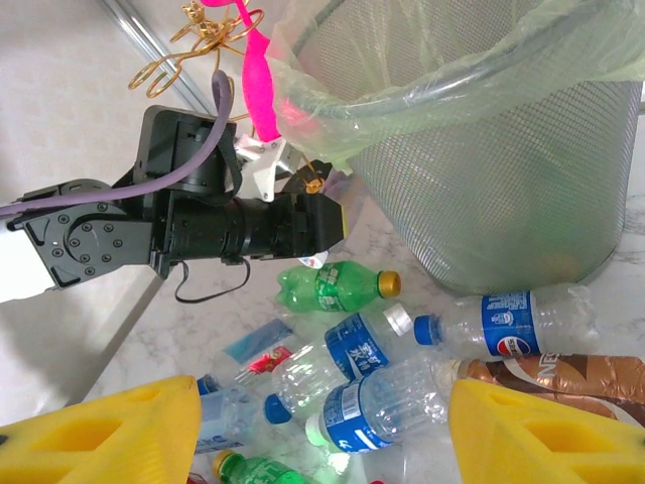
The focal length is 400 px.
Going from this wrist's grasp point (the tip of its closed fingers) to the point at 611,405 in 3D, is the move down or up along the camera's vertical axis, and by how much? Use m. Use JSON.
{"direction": "down", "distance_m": 0.075}

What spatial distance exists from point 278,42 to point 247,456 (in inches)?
16.81

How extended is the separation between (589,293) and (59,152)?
78.4 centimetres

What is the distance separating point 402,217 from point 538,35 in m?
0.18

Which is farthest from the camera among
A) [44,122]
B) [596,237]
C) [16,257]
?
[44,122]

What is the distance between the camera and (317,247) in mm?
396

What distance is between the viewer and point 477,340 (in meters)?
0.36

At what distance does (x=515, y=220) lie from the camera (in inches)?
11.68

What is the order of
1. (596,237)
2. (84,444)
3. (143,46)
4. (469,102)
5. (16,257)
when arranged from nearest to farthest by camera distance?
1. (84,444)
2. (469,102)
3. (16,257)
4. (596,237)
5. (143,46)

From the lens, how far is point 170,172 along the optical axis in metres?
0.30

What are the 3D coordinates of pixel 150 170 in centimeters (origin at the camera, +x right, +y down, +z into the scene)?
(-13.2, -5.7, 30.3)

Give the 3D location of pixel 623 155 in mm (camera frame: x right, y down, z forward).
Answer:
(225, -67, 293)

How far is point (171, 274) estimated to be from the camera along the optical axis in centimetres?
77.3

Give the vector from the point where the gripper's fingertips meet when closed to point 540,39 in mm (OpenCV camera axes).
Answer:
(102, -133, 91)

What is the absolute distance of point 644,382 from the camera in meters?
0.27

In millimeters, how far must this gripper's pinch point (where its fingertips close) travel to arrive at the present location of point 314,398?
348

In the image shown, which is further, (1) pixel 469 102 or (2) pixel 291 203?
(2) pixel 291 203

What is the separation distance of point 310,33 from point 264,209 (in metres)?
0.17

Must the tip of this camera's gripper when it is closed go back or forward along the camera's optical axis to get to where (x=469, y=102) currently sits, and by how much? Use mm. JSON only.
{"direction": "forward", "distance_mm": 115}

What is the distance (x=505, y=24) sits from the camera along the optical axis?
387 millimetres

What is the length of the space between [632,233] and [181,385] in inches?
18.07

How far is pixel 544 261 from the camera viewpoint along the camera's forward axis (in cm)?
33.9

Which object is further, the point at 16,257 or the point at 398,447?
the point at 398,447

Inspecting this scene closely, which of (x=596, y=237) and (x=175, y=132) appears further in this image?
(x=596, y=237)

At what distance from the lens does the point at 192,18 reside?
0.47 m

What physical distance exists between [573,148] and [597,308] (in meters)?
0.19

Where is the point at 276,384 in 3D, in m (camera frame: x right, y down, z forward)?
(-0.050, 0.152, 0.432)
